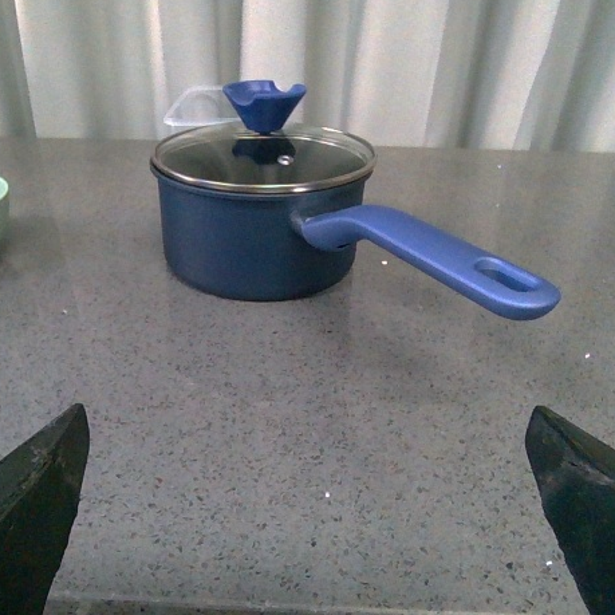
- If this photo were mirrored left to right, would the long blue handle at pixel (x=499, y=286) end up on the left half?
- Yes.
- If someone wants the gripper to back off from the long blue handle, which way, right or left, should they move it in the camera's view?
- Left.
